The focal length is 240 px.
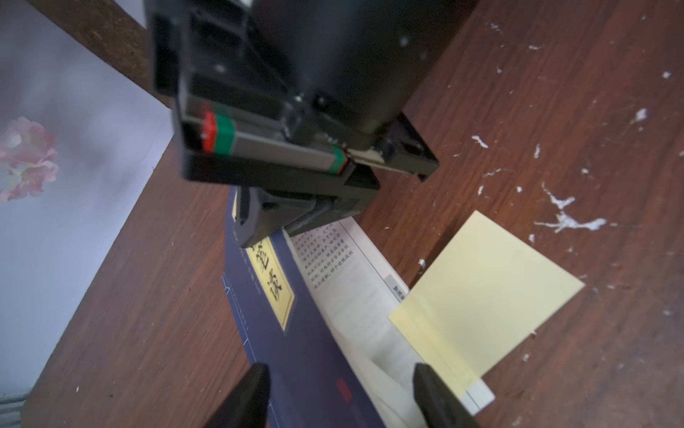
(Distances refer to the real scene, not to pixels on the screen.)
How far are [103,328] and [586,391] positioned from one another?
0.528 meters

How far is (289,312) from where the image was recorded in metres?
0.116

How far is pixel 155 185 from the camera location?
0.394m

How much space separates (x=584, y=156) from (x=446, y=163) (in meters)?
0.067

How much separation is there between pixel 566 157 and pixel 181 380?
1.140ft

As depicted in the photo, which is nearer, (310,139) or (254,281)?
(310,139)

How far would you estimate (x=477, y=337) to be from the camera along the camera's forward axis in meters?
0.127

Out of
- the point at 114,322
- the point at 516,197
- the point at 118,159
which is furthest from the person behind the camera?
the point at 118,159

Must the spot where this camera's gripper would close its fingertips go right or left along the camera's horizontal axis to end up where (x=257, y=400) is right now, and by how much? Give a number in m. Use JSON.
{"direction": "left", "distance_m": 0.028}

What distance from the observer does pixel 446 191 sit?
155 mm

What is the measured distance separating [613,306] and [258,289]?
17.7 cm

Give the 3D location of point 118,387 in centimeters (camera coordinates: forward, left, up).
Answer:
(29.0, 27.2, -18.4)

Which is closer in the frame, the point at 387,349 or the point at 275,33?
the point at 275,33

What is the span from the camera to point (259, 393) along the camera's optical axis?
3.23 inches

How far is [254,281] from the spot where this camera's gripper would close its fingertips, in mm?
76

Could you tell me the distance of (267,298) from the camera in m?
0.136

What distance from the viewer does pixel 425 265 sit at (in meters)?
0.150

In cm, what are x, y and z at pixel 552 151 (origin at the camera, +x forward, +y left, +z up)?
(13.3, -11.7, 3.9)

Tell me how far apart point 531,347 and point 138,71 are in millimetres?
402

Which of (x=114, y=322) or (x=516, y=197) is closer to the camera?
(x=516, y=197)

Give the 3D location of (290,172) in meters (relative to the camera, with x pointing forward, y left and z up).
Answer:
(0.077, 0.016, 0.016)

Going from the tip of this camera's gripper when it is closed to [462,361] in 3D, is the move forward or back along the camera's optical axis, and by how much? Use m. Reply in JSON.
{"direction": "forward", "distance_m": 0.032}

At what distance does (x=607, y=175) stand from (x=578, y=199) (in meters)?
0.016

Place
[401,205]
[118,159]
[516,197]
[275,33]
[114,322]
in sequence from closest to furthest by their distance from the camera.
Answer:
1. [275,33]
2. [516,197]
3. [401,205]
4. [114,322]
5. [118,159]

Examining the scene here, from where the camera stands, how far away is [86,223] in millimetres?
425

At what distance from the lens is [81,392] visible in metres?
0.337

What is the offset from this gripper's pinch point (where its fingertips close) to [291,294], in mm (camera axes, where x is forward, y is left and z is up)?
(17, 24, 20)
